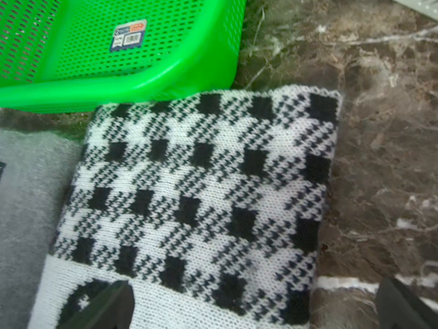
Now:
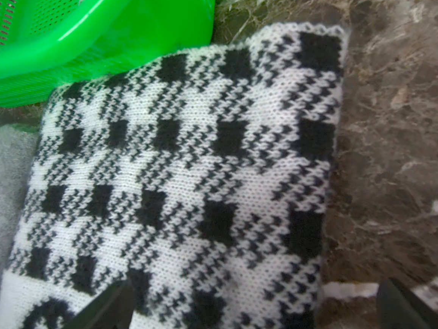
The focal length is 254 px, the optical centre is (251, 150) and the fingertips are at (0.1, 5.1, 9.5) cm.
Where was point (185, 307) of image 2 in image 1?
[214, 286]
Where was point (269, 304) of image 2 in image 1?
[279, 284]
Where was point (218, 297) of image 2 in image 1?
[241, 278]
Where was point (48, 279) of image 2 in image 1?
[93, 264]
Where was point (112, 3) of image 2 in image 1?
[180, 68]
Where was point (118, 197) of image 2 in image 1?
[158, 200]
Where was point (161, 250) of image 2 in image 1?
[195, 243]
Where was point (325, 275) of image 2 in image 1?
[317, 269]
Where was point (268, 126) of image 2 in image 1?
[283, 156]
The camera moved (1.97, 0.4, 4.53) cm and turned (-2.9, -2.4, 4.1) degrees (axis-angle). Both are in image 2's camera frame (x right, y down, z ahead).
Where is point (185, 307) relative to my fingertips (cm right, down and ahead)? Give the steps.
Same point in image 1: (214, 286)
Lens distortion: small
Corrected for the turn = (214, 286) rotated by (2.9, 2.4, -4.1) degrees = (235, 271)
Parallax in x = 235 - 185 = 50 px
Pixels from centre = 235 - 251 = -16 px
Depth = (focal length × move right - pixels from centre × move ahead) / parallax = (254 × 1.97 - (-16) × 4.53) / 50 = (500.38 - (-72.48)) / 50 = 572.86 / 50 = 11.5 cm
Right of the camera ≈ -3.0 cm
Down from the camera ≈ 6.7 cm
Offset = (right, down, depth) - fingertips = (-3.0, 6.7, 11.5) - (0.1, 5.1, 9.5) = (-3.1, 1.6, 2.0) cm
Is that point where the fingertips would close? no
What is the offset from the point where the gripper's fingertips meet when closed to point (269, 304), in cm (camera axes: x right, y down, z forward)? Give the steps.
Same point in image 1: (279, 284)
Lens distortion: small
Corrected for the turn = (279, 284) rotated by (2.9, 2.4, -4.1) degrees = (298, 266)
Parallax in y = 266 - 304 = -38 px
Pixels from centre = 266 - 150 = 116 px
Depth = (focal length × move down - pixels from centre × move ahead) / parallax = (254 × 0.4 - 116 × 4.53) / (-38) = (101.6 - 525.48) / (-38) = -423.88 / (-38) = 11.2 cm
Right of the camera ≈ 0.8 cm
Down from the camera ≈ 6.4 cm
Offset = (right, down, depth) - fingertips = (0.8, 6.4, 11.2) - (0.1, 5.1, 9.5) = (0.7, 1.3, 1.7) cm
Is that point where the fingertips would close? maybe
